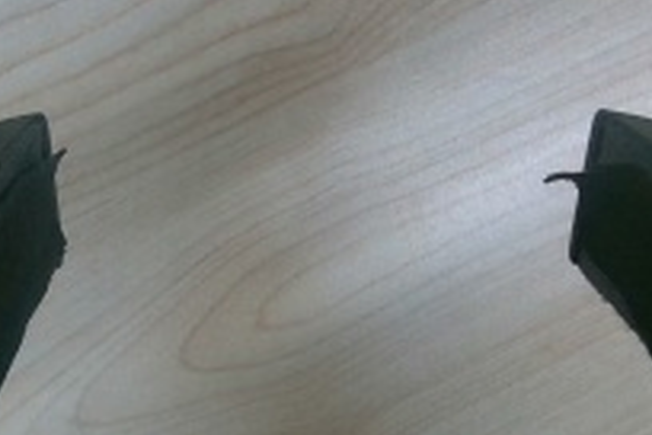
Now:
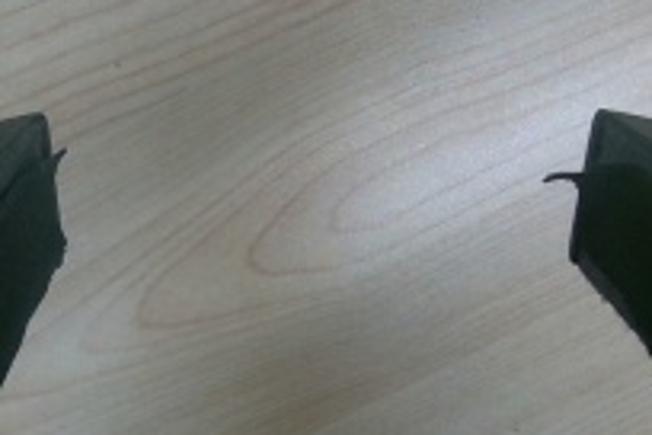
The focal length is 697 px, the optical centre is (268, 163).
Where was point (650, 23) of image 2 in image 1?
[565, 116]
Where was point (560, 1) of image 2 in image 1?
[474, 99]
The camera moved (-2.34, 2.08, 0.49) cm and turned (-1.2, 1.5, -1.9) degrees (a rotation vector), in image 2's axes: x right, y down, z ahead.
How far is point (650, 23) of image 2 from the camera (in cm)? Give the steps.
Same point in image 1: (565, 116)
Lens distortion: small
Corrected for the turn = (565, 116) rotated by (1.2, -1.5, 1.9) degrees = (546, 111)
Shift in x = 546 - 650 = -104 px
Pixels from centre = 546 - 268 = 278 px
Depth = (focal length · move right - pixels from centre · move ahead) / shift = (697 · (-2.34) - 278 · 0.49) / (-104) = (-1630.98 - 136.22) / (-104) = -1767.2 / (-104) = 17.0 cm
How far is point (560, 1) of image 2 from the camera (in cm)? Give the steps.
Same point in image 1: (474, 99)
Lens distortion: small
Corrected for the turn = (474, 99) rotated by (1.2, -1.5, 1.9) degrees = (457, 91)
Shift in x = 457 - 560 = -103 px
Pixels from centre = 457 - 268 = 189 px
Depth = (focal length · move right - pixels from centre · move ahead) / shift = (697 · (-2.34) - 189 · 0.49) / (-103) = (-1630.98 - 92.61) / (-103) = -1723.59 / (-103) = 16.7 cm
